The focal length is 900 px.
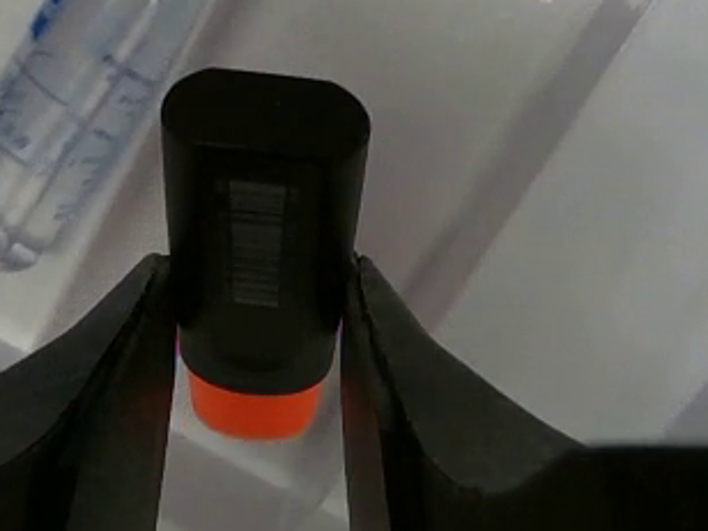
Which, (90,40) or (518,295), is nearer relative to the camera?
(90,40)

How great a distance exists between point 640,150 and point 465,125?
0.142ft

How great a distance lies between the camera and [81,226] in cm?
23.6

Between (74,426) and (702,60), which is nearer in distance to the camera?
(74,426)

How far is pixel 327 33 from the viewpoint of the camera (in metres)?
0.215

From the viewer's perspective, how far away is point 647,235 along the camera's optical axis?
0.232 meters

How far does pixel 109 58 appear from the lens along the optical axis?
19.7 centimetres

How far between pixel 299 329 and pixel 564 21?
0.374 feet

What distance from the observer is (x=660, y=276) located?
0.236 meters

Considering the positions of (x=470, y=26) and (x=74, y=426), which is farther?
(x=470, y=26)

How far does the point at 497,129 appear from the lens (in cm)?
22.3

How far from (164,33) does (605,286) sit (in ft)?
0.421

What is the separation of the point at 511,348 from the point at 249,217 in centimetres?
13.8

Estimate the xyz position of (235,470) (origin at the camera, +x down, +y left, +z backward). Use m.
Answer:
(0.058, 0.034, -0.264)

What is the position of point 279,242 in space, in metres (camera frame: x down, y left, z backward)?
(-0.003, 0.011, -0.126)

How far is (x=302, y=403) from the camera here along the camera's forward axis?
16.1cm

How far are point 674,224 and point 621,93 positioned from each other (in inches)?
1.45

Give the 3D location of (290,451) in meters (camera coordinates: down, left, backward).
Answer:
(0.052, 0.018, -0.261)

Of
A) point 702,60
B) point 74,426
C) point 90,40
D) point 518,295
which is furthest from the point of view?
point 518,295

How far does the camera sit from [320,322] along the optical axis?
5.63 inches

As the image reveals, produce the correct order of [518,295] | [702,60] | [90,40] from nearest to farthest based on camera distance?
[90,40], [702,60], [518,295]

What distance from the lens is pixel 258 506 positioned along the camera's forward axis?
0.264 metres

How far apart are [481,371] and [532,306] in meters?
0.023
